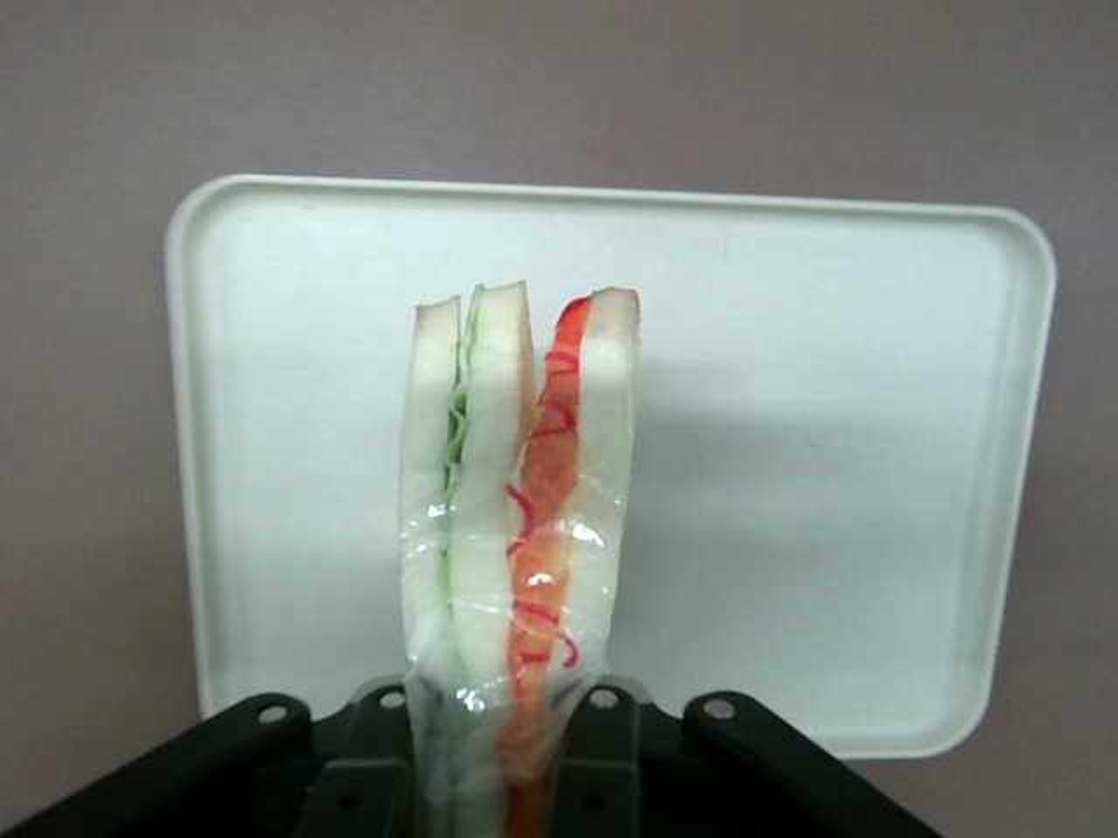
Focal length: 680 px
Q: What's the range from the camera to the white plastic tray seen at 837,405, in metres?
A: The distance from the camera to the white plastic tray seen at 837,405 is 0.316 metres.
